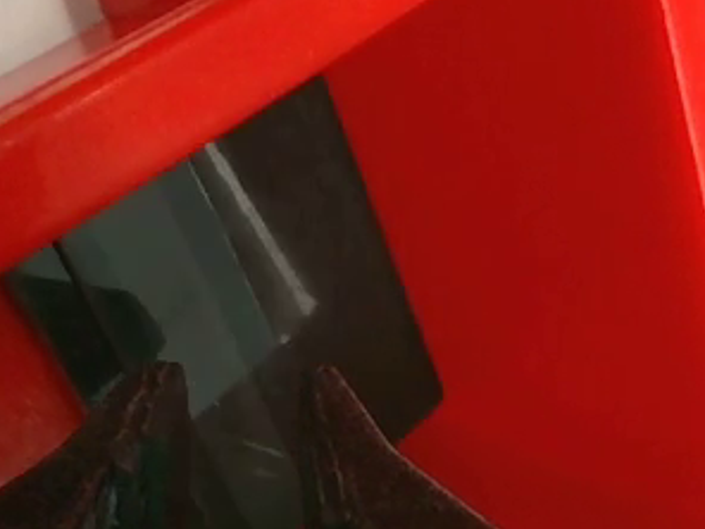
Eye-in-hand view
Estimate the distance that separates the spot at pixel <203, 284> and the spot at pixel <358, 284>. [inches]
about 1.1 in
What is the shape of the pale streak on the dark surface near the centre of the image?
A thin, straight line
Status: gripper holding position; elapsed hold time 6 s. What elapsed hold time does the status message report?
6 s
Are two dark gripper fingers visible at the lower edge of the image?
Yes, two dark gripper fingers are visible there.
Estimate how far from the lens the spot at pixel <203, 284> is. [inches]
about 6.5 in
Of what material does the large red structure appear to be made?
It appears to be made of smooth plastic.
